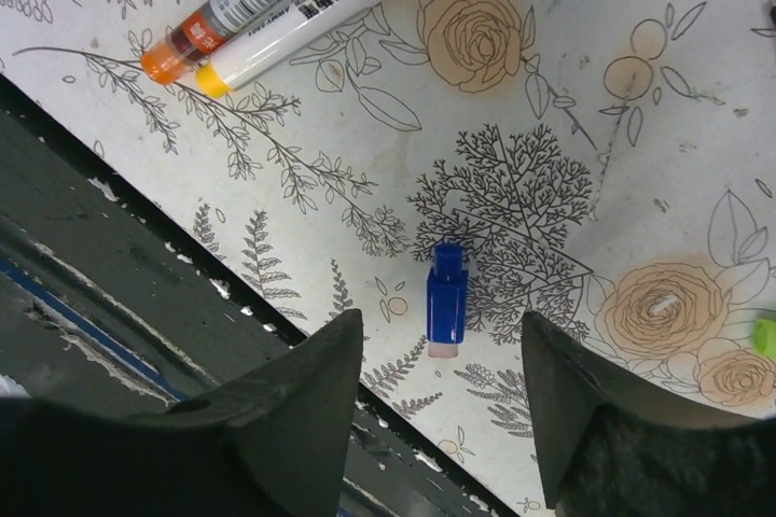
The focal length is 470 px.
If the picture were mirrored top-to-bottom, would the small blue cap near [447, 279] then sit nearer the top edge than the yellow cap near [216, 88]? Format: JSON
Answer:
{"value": "yes"}
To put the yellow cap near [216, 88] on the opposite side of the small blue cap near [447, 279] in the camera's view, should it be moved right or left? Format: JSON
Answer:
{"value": "right"}
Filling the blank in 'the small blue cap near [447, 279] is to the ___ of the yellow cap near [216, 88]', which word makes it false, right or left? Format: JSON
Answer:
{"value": "left"}
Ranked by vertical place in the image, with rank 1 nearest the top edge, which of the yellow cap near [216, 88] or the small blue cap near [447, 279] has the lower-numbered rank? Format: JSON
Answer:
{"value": "the yellow cap"}
